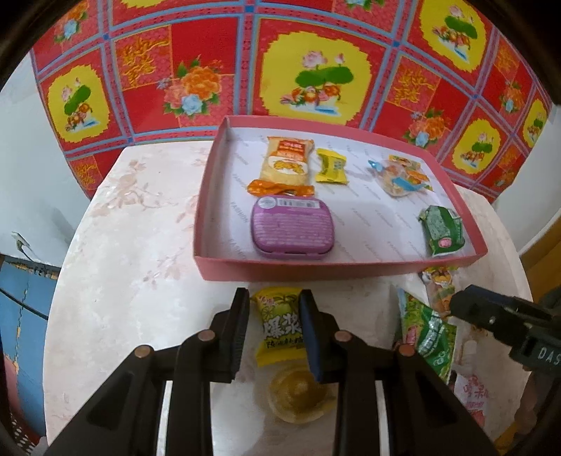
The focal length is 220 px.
Say the depth of the yellow candy packet seen at [279, 324]. Roughly is fine. Tell me briefly.

Roughly 110 mm from the viewpoint.

Say the depth of the table seen at [116, 225]. Roughly is fine. Tell me briefly.

Roughly 148 mm from the viewpoint.

Say the depth of the pink tray seen at [316, 272]. Roughly is fine. Tell me briefly.

Roughly 127 mm from the viewpoint.

Say the depth of the point at [138, 139]. Roughly is fine. Tell me briefly.

Roughly 212 mm from the viewpoint.

Say the depth of the point at [455, 251]. Roughly is fine. Tell me briefly.

Roughly 149 mm from the viewpoint.

